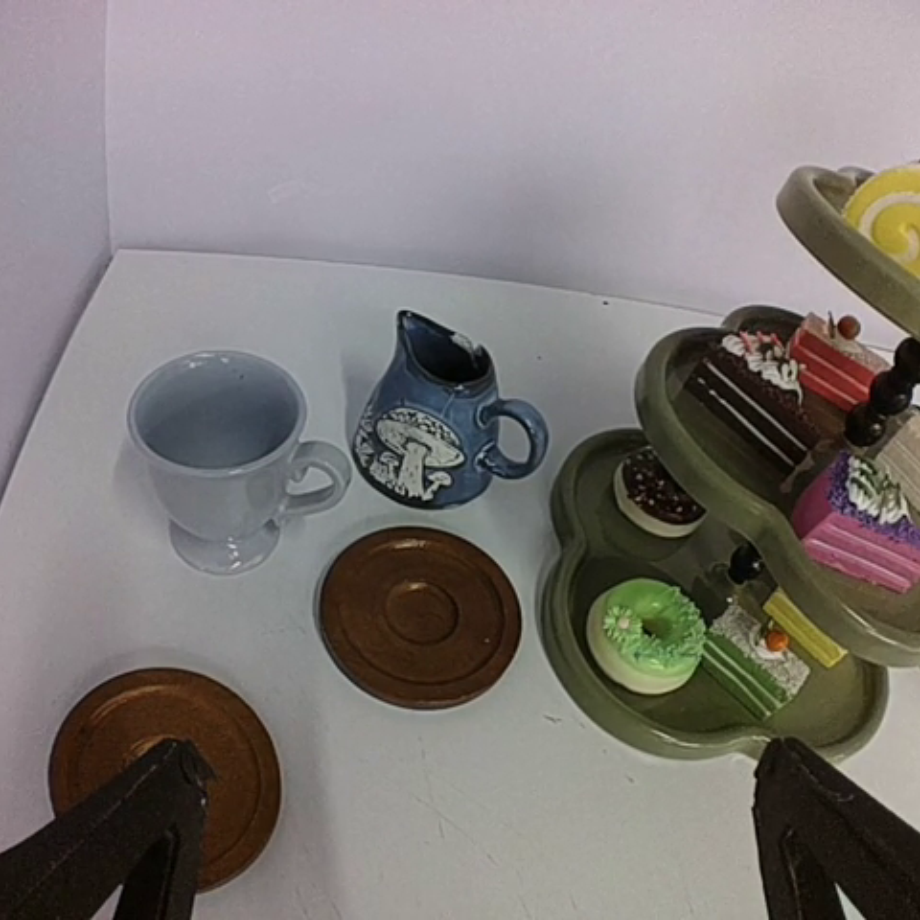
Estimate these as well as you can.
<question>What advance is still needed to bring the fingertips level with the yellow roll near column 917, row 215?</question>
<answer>roughly 0.167 m</answer>
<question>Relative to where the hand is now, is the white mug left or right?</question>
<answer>left</answer>
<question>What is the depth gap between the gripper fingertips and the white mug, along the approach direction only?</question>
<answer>roughly 0.242 m</answer>
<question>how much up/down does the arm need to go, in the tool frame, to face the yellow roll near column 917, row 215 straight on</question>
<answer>up 0.082 m</answer>
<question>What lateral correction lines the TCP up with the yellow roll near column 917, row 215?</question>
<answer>right 0.173 m</answer>
